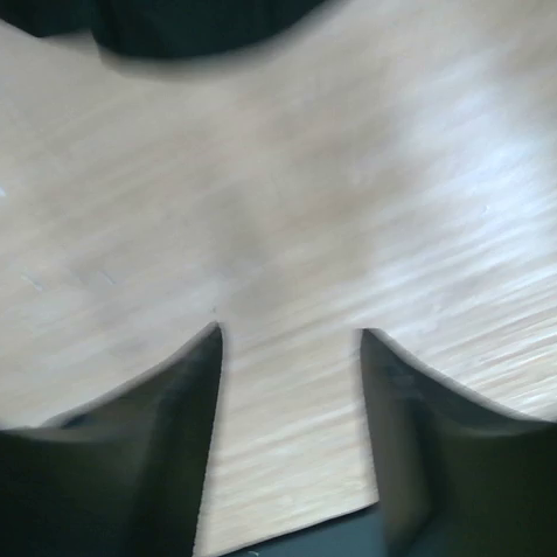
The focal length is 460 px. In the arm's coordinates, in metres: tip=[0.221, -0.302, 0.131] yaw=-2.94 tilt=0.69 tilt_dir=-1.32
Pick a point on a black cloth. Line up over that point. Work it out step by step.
Black cloth: pixel (188, 23)
Spot straight below the gripper: (304, 276)
Gap right in the picture: about -0.059 m
Gap up in the picture: about 0.131 m
Picture right, in the arm's axes = (cos(yaw), sin(yaw)) = (cos(-2.94), sin(-2.94)) = (-0.980, -0.200)
Picture up, in the arm's axes = (-sin(yaw), cos(yaw)) = (0.200, -0.980)
Move = gap right * picture right + gap up * picture up = -0.059 * (-0.980, -0.200) + 0.131 * (0.200, -0.980) = (0.084, -0.117) m
New position = tip + move = (0.221, -0.302) + (0.084, -0.117) = (0.305, -0.419) m
Length of the move = sqrt(0.084^2 + (-0.117)^2) = 0.144 m
Lined up before the move (within 0.02 m)? 0.144 >= 0.02, so no
